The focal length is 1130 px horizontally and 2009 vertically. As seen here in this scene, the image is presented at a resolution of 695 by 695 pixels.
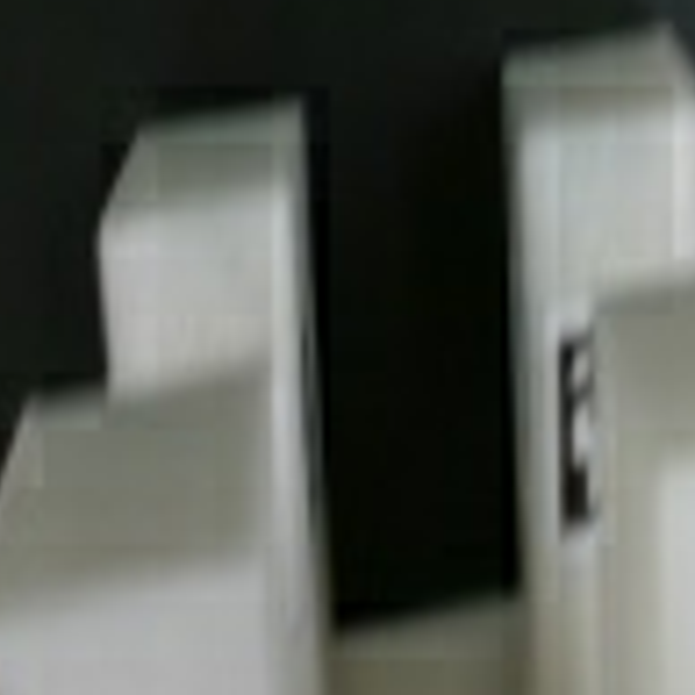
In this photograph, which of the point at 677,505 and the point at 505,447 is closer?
the point at 677,505

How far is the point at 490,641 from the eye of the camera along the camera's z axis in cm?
22.4

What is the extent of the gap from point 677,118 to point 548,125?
0.02m

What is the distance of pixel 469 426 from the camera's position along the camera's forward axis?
0.721 feet

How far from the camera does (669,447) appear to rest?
114 millimetres

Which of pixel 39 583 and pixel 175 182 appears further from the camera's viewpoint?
pixel 175 182

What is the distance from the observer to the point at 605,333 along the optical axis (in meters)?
0.14

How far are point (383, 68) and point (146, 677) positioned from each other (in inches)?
4.12

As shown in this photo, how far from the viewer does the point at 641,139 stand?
0.18 meters

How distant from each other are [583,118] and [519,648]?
6.8cm

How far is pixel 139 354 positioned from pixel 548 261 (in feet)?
0.22

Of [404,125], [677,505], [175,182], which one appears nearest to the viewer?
[677,505]

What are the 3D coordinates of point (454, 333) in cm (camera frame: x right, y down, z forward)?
(2.1, -0.2, 21.6)

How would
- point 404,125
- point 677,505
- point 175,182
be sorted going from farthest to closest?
1. point 404,125
2. point 175,182
3. point 677,505

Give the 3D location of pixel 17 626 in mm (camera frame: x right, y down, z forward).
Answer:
(-32, 15, 114)

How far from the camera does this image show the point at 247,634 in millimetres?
116

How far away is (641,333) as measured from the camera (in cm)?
13.2

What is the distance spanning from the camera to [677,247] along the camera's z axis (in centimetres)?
18.1

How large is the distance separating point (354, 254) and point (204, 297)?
0.134 ft

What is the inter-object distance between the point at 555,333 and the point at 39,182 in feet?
0.31

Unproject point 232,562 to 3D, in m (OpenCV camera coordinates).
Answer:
(-0.011, 0.012, 0.115)

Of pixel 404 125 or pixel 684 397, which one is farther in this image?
pixel 404 125

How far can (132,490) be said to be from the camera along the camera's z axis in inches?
4.92
